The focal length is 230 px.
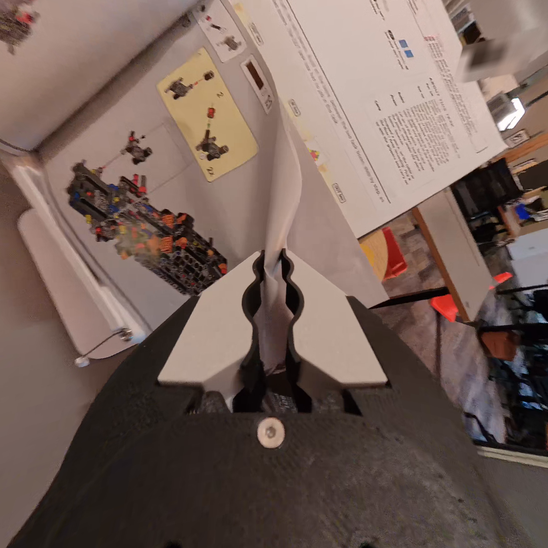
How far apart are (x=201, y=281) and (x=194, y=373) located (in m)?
0.129

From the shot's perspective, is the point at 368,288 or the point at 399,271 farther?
the point at 399,271

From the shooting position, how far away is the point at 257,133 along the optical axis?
0.546ft

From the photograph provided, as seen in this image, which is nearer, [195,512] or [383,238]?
[195,512]

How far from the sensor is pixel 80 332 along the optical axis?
0.305 m

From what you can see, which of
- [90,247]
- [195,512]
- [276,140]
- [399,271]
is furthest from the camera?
[399,271]

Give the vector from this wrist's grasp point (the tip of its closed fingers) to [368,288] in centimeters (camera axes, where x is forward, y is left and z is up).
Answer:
(3.0, -7.4, -2.7)

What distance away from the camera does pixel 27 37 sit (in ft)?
0.486

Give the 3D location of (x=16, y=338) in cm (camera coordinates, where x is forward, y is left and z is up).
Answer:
(27.3, 30.6, -7.7)

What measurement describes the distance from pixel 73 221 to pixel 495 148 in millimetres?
401

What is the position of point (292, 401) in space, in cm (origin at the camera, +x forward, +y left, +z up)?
(26.3, -2.1, -14.6)

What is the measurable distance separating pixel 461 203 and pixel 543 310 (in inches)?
117.61

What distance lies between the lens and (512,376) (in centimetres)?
310.0

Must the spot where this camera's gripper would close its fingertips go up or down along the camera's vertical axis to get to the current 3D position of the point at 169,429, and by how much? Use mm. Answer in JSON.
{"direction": "down", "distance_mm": 48}

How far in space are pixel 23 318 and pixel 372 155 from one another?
1.393ft

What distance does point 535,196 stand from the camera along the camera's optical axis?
11.962 feet

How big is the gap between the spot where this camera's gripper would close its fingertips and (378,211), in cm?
9.5

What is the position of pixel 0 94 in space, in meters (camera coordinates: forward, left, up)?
(0.152, 0.180, 0.118)

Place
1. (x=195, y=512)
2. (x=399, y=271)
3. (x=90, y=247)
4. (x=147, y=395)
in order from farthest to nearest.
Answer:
(x=399, y=271) → (x=90, y=247) → (x=147, y=395) → (x=195, y=512)

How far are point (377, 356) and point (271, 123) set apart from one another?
166 mm

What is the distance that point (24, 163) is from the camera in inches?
7.02

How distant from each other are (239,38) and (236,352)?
209 millimetres

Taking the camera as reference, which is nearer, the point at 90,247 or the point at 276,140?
the point at 276,140

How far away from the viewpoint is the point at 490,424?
8.765ft

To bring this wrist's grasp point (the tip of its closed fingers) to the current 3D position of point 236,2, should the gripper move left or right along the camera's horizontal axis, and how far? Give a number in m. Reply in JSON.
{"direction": "left", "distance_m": 0.028}

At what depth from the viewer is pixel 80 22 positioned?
147 mm

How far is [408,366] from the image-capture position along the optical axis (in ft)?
0.223
